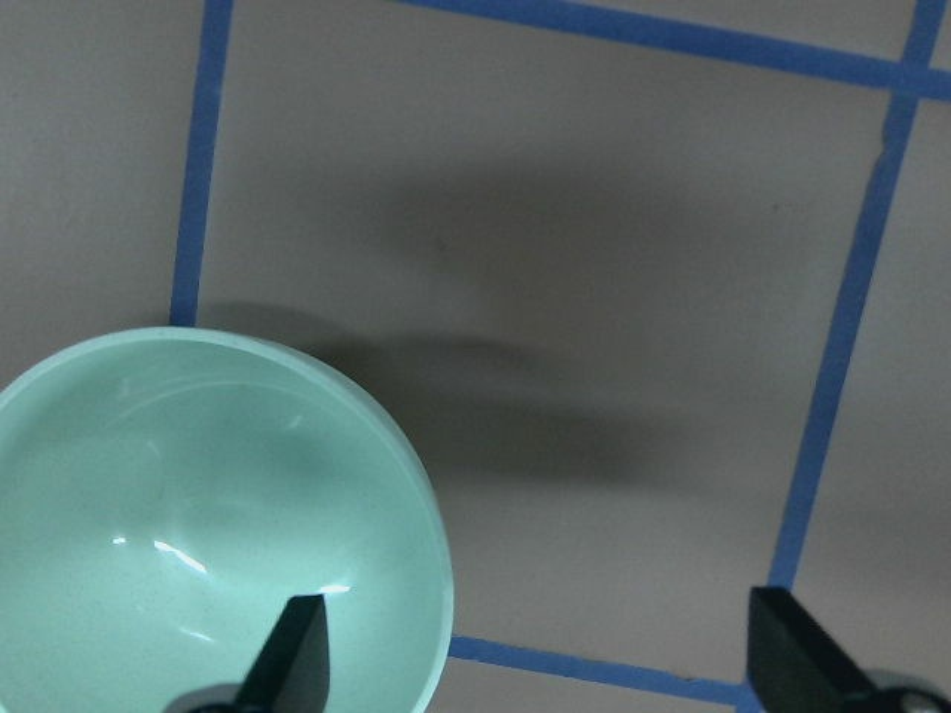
shift to point the jaws at the green bowl @ (199, 476) ... Left by 4.5 inches, up by 0.2 inches.
tool tip to the green bowl @ (199, 476) along axis ... 3.5 inches.
